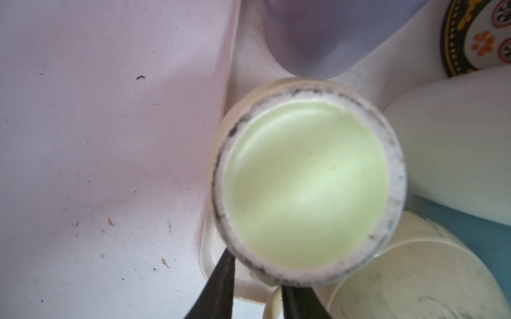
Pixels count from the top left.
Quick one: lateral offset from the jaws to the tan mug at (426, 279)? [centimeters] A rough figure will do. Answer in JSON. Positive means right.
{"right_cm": 7}
